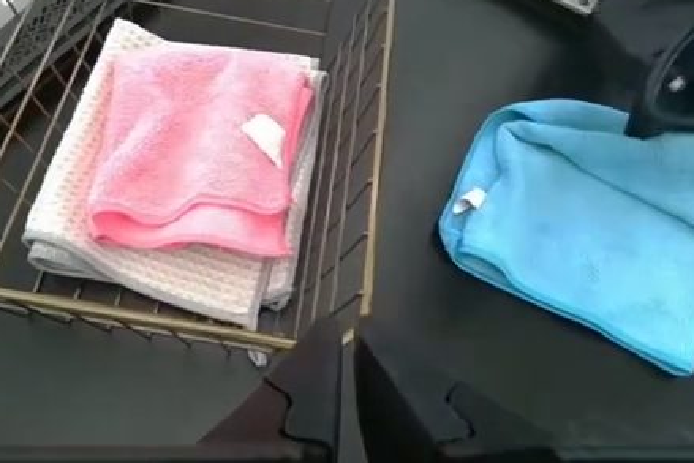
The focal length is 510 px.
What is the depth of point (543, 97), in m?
0.437
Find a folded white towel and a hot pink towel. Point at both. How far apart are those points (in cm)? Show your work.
Folded white towel: pixel (86, 245), depth ≈ 30.6 cm
Hot pink towel: pixel (195, 144), depth ≈ 32.7 cm
Offset across the image ≈ 8.9 cm
Depth offset = 32.7 − 30.6 = 2.1 cm
Straight-line distance = √(offset across the image² + depth offset²) = √(8.9² + 2.1²) = 9.1 cm
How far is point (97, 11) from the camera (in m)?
0.412
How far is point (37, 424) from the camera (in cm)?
29.3
